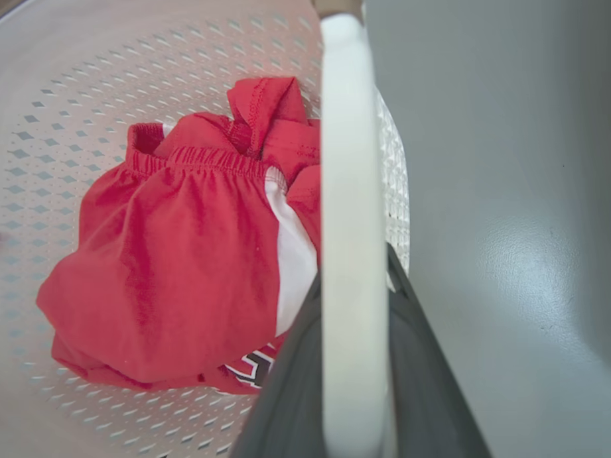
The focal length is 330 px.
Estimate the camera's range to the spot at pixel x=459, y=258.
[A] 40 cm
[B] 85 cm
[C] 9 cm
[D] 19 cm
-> [D] 19 cm
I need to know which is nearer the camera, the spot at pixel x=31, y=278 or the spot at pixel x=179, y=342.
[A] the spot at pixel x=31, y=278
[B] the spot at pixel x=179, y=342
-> [B] the spot at pixel x=179, y=342
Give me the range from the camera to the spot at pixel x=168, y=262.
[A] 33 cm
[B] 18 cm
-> [B] 18 cm
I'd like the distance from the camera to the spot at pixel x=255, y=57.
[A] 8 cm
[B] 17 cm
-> [B] 17 cm
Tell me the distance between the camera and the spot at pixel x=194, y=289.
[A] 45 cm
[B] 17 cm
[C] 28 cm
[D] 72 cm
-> [B] 17 cm
